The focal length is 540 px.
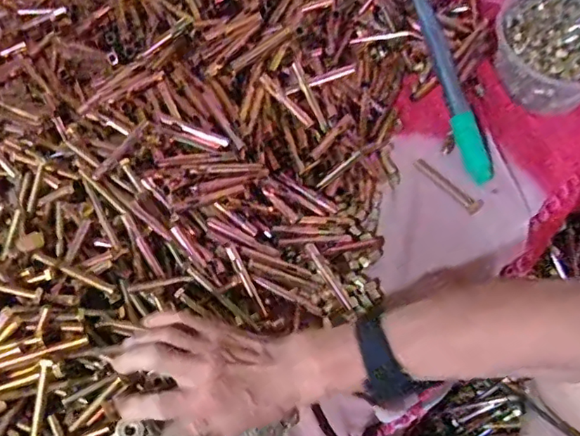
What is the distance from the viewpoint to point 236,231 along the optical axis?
57.5 centimetres

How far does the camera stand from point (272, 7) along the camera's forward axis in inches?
28.72

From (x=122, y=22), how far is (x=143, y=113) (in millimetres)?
183

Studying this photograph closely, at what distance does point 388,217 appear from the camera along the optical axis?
652 mm

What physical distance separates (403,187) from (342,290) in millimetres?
170

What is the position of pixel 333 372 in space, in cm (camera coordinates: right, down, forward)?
(3.4, 12.8, 44.0)

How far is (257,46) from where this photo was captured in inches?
27.71

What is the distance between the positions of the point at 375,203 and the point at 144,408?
14.14 inches

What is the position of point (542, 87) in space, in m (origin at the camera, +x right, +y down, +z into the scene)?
(0.292, -0.149, 0.694)

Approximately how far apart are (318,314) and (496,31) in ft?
1.369

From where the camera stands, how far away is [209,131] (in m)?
0.600

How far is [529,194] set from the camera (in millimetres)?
676

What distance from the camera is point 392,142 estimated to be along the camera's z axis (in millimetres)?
711

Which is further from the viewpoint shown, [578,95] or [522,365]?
[578,95]

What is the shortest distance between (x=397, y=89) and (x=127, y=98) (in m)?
0.353

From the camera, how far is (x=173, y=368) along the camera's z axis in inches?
17.09

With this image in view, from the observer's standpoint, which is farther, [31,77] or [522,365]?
[31,77]

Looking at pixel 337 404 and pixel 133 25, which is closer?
pixel 337 404

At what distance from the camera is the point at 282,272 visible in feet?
1.890

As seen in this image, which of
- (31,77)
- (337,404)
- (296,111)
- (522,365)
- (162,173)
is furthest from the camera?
(31,77)

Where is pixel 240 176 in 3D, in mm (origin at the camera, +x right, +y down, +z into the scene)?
(-56, -43, 587)

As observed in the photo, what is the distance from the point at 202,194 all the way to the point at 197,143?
5.8cm

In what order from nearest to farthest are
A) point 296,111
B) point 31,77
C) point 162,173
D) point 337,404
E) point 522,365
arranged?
point 522,365 < point 337,404 < point 162,173 < point 296,111 < point 31,77
